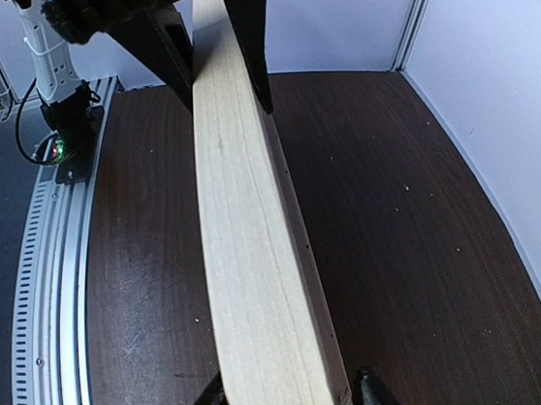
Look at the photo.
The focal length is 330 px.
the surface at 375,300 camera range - 41.8 centimetres
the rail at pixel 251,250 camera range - 9.0 centimetres
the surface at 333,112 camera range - 63.8 centimetres
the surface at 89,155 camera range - 52.9 centimetres
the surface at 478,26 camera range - 50.6 centimetres
